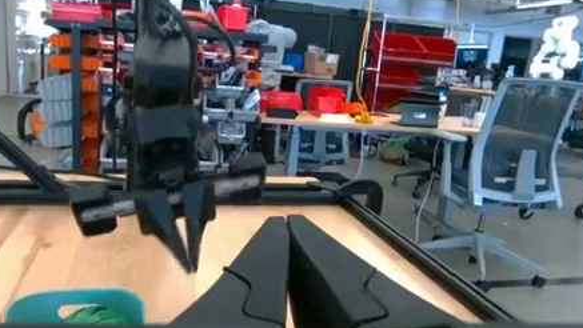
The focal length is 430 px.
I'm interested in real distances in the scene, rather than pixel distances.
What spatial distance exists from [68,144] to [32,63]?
115.40 inches

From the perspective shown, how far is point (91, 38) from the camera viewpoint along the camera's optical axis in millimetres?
2359

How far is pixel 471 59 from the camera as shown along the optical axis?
4.78 m

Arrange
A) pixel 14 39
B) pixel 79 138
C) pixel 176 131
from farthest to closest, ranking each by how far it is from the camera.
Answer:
1. pixel 14 39
2. pixel 79 138
3. pixel 176 131

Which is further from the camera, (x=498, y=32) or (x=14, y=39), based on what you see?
(x=498, y=32)

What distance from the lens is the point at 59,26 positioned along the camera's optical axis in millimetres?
2267

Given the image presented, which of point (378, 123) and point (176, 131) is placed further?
point (378, 123)

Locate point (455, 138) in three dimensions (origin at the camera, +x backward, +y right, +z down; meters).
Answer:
(-2.300, 0.822, -0.134)

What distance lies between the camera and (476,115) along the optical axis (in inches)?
119.56

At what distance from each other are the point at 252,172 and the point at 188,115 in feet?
0.27

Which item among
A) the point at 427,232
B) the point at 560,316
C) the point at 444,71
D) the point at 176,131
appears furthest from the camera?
the point at 444,71

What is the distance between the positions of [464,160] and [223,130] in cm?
130.8

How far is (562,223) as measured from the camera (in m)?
3.58

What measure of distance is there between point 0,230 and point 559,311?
8.101ft

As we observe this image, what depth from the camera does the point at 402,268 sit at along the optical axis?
0.59 m

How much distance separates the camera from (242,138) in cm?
230.9

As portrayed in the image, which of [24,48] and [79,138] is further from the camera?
[24,48]

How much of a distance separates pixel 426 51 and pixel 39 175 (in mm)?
4041

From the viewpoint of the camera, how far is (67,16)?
7.417 feet

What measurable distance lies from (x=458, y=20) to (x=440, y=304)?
5.38 metres

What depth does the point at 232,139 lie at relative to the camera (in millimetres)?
2284

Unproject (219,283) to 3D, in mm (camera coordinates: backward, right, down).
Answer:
(-68, -12, 19)

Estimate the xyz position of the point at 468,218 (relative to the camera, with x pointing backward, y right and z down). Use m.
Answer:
(-3.202, 1.233, 0.378)
